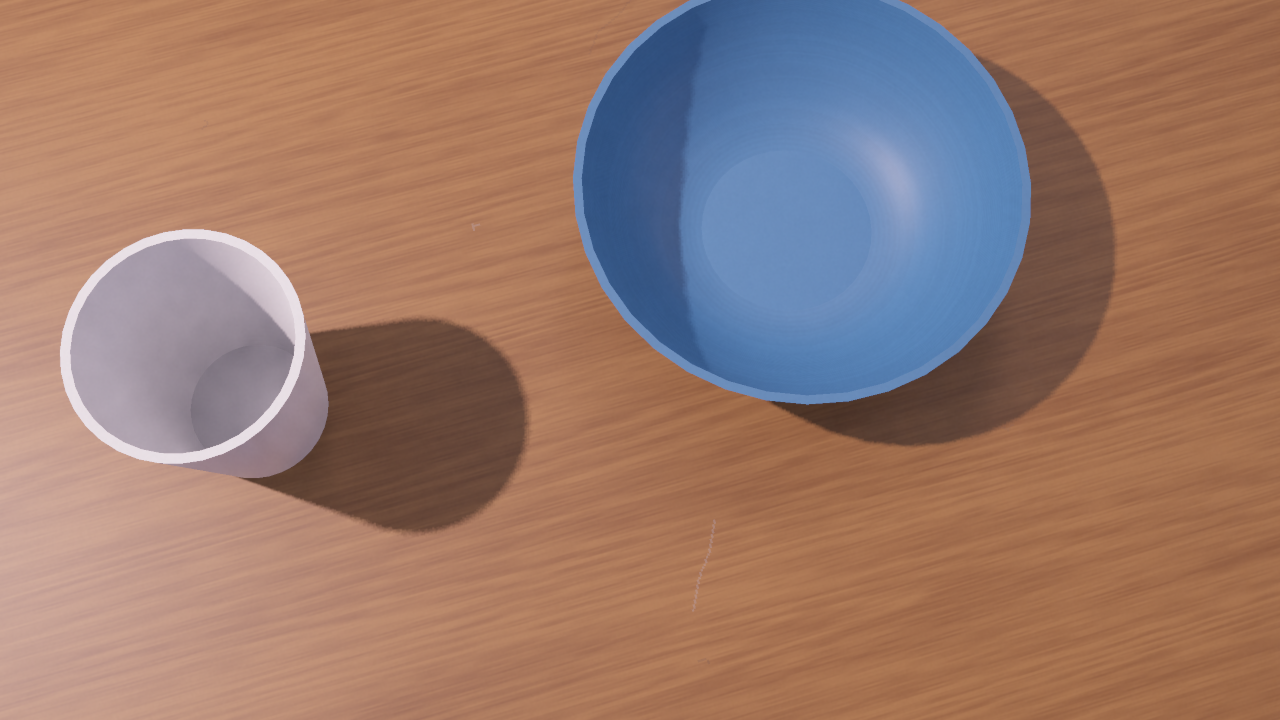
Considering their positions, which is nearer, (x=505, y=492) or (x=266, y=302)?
(x=266, y=302)

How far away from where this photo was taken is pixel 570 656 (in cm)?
47.1

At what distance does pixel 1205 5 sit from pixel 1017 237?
0.525 feet

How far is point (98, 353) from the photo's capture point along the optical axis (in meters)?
0.43

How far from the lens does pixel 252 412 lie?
0.49m

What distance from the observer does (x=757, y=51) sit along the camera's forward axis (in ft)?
1.66

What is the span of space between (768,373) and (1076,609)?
136 mm

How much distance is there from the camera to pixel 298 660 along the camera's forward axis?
470 mm

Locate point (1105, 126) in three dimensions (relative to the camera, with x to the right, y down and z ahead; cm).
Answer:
(18.0, -9.0, 52.6)

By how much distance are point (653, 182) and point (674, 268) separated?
0.03 metres

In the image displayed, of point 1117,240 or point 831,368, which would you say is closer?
point 831,368

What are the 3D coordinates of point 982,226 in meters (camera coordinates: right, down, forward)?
(0.121, -0.047, 0.482)

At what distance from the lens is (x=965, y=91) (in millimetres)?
484

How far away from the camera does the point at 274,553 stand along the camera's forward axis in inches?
18.88

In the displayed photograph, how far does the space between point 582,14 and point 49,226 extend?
0.22 metres

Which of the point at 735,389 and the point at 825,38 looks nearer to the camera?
the point at 735,389

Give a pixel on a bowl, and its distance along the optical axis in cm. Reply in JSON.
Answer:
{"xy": [802, 194], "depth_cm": 51.3}

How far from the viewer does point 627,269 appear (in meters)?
0.48
